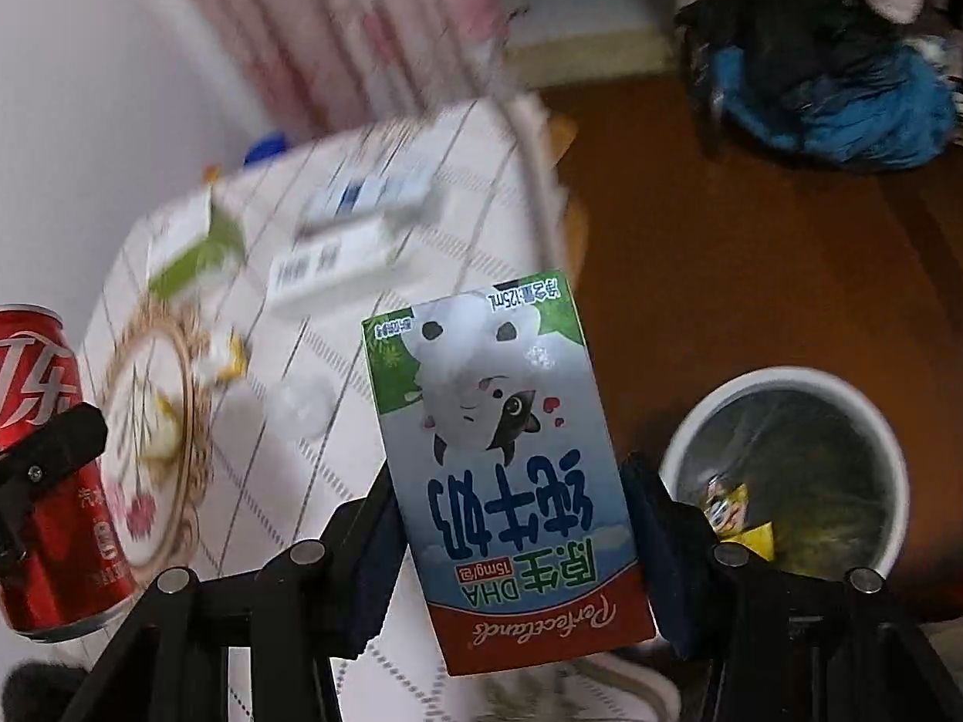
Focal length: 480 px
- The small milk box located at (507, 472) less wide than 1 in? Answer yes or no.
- no
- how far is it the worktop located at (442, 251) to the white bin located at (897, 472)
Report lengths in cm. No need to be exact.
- That's roughly 44 cm.
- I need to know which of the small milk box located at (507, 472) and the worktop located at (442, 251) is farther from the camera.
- It would be the worktop.
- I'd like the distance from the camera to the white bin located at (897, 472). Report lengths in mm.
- The camera is 323 mm from the white bin located at (897, 472).
